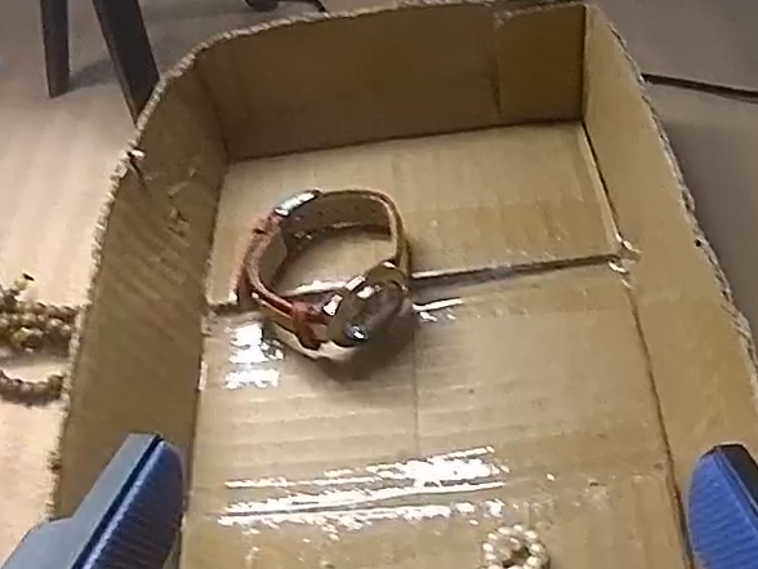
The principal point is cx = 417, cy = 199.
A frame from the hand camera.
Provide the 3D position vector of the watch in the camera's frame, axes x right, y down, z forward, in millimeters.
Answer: -23, 26, 261
